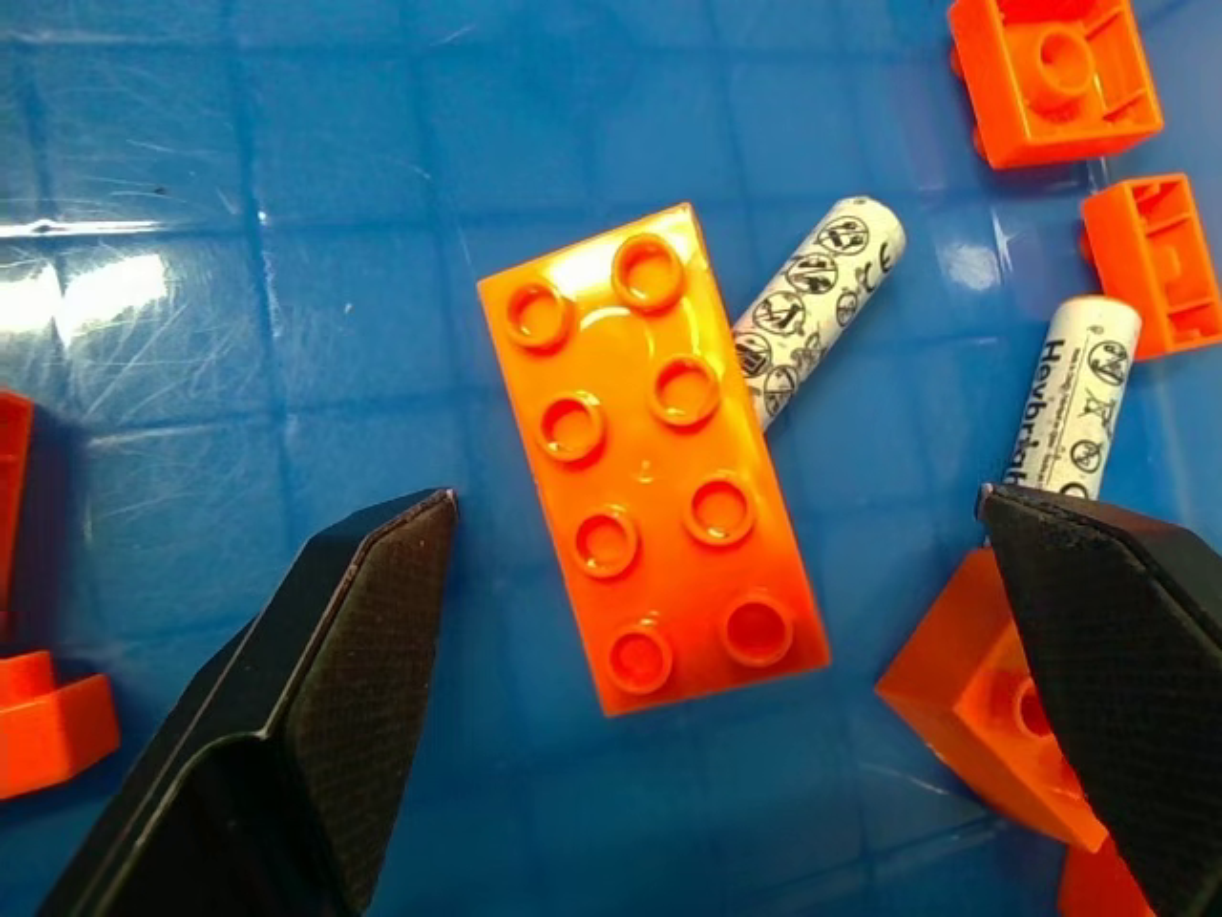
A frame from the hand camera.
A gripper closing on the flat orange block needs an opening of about 3.0 cm.
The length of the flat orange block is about 6.1 cm.
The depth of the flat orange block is 9.7 cm.
